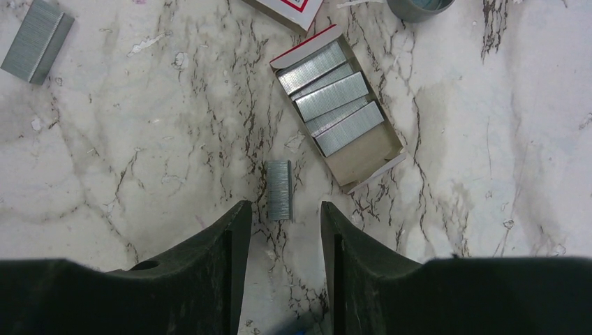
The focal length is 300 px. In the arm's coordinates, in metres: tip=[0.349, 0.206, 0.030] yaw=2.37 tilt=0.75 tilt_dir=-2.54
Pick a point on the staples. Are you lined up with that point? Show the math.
Staples: at (331, 105)
Where the gripper would land if lowered straight down: (283, 200)
Gap right in the image ≈ 0.025 m
Gap up in the image ≈ 0.049 m
Image right, in the arm's axes = (cos(yaw), sin(yaw)) = (cos(2.37), sin(2.37)) = (-0.717, 0.697)
Image up, in the arm's axes = (-sin(yaw), cos(yaw)) = (-0.697, -0.717)
Move = gap right * image right + gap up * image up = 0.025 * (-0.717, 0.697) + 0.049 * (-0.697, -0.717) = (-0.052, -0.018) m
Target = tip + move = (0.349, 0.206) + (-0.052, -0.018) = (0.297, 0.188) m
Length of the move = sqrt((-0.052)^2 + (-0.018)^2) = 0.055 m
Lined up (within 0.02 m)? 0.055 >= 0.02, so no
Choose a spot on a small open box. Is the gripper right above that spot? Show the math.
Small open box: at (370, 157)
Where the gripper would land if lowered straight down: (283, 200)
Gap right in the image ≈ 0.048 m
Gap up in the image ≈ 0.022 m
Image right, in the arm's axes = (cos(yaw), sin(yaw)) = (cos(2.37), sin(2.37)) = (-0.717, 0.697)
Image up, in the arm's axes = (-sin(yaw), cos(yaw)) = (-0.697, -0.717)
Move = gap right * image right + gap up * image up = 0.048 * (-0.717, 0.697) + 0.022 * (-0.697, -0.717) = (-0.050, 0.018) m
Target = tip + move = (0.349, 0.206) + (-0.050, 0.018) = (0.299, 0.224) m
Length of the move = sqrt((-0.050)^2 + 0.018^2) = 0.053 m
Lined up (within 0.02 m)? 0.053 >= 0.02, so no
